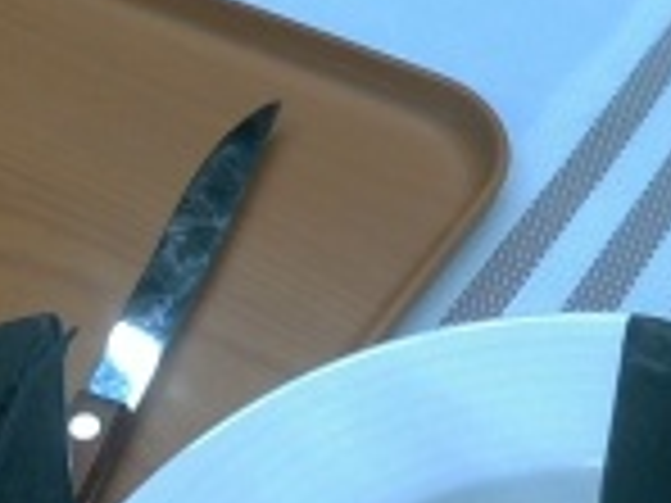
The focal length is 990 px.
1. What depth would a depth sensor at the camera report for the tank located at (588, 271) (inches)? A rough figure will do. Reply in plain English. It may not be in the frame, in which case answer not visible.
not visible
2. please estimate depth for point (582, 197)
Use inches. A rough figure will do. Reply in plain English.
Approximately 11 in.
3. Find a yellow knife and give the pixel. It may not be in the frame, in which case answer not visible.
not visible
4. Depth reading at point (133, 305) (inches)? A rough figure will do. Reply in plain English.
9 in from the camera.
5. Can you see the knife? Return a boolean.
true
